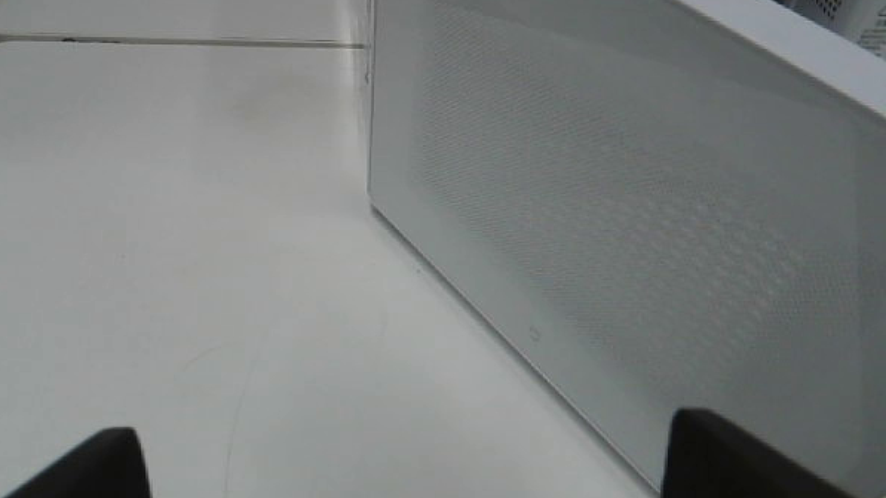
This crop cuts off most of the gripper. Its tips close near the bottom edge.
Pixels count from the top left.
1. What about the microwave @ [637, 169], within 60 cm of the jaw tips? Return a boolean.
true
